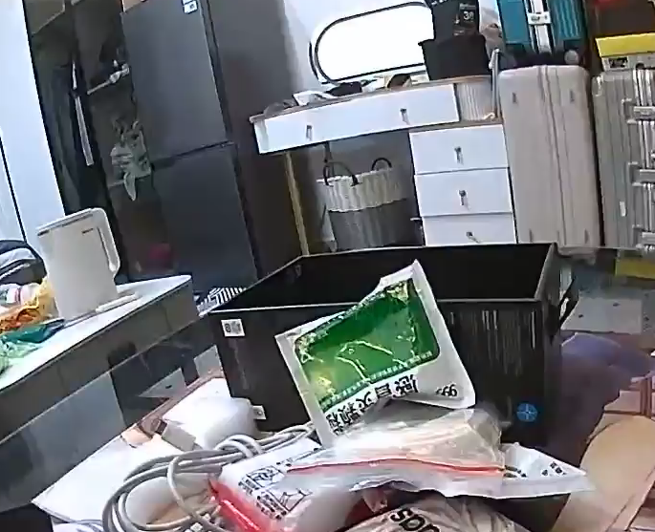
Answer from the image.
Where in the image do you see the green-and-white sachet, and how far from the camera (in inches)?
=> [379, 352], 10.3 inches
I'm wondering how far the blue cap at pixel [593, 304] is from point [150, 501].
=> Not in this picture
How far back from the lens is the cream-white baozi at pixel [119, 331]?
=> Can't see any cream-white baozi
